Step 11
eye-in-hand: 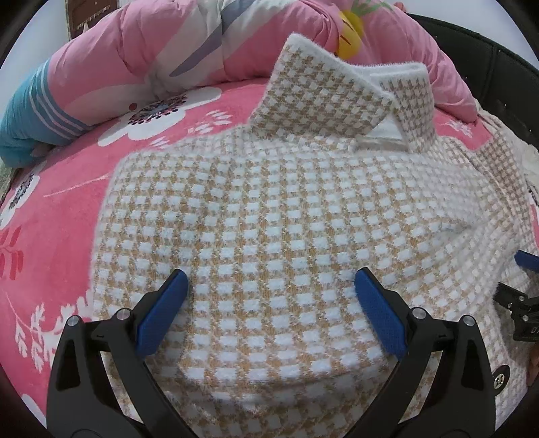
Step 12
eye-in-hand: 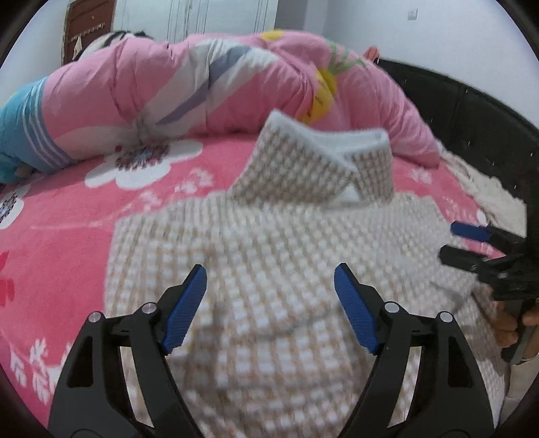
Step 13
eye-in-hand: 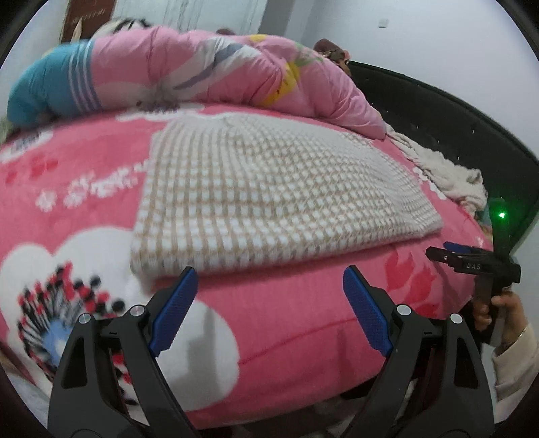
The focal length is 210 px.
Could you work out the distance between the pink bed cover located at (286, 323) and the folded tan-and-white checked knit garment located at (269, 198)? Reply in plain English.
Around 108 millimetres, point to point.

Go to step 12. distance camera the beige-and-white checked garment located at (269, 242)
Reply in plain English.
Approximately 174 millimetres.

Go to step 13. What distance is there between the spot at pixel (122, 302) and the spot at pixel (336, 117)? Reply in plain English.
It's about 807 millimetres.

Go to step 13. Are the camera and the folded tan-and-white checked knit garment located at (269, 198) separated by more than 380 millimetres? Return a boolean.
False

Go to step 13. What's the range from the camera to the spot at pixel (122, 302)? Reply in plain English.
I'd say 106 millimetres.

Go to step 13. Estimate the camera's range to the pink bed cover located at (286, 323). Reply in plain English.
135 millimetres from the camera.

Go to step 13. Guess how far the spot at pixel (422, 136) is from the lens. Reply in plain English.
The spot at pixel (422, 136) sits about 791 millimetres away.

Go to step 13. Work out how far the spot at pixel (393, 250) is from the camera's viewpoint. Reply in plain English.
It's roughly 223 millimetres from the lens.

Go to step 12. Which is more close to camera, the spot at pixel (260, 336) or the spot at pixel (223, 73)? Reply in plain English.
That's the spot at pixel (260, 336).

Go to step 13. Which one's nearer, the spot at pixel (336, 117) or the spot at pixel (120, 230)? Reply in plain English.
Should be the spot at pixel (120, 230).

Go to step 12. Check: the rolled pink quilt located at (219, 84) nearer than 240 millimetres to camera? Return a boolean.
False

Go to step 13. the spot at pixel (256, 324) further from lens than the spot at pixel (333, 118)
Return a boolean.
False

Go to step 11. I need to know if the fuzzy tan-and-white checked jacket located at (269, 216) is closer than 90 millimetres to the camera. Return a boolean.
False

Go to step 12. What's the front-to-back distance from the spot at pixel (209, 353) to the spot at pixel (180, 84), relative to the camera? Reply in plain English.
Depth difference is 203 millimetres.

